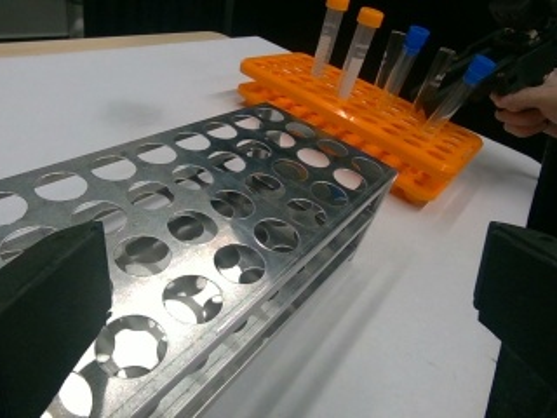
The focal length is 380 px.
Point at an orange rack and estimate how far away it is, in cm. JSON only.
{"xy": [373, 121], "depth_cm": 35.6}
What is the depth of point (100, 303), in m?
0.081
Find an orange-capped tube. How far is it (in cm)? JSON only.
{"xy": [366, 30], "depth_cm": 33.3}
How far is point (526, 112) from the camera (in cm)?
38.3
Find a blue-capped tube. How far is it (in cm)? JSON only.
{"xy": [481, 65], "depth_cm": 29.3}
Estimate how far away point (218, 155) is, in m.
0.188
